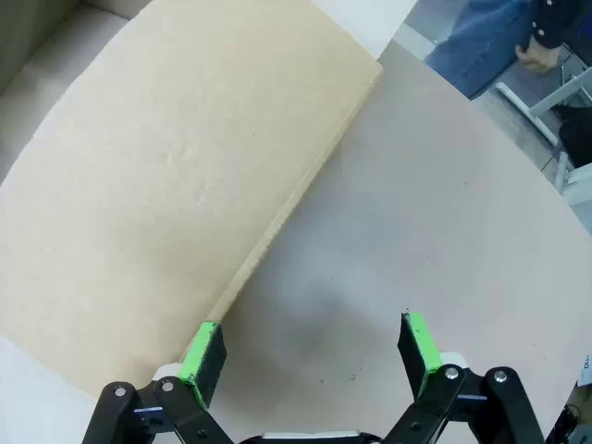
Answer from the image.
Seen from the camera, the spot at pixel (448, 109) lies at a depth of 31cm.
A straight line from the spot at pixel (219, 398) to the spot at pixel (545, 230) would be 37cm long.
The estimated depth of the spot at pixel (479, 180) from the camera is 30cm.
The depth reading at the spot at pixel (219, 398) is 24cm.
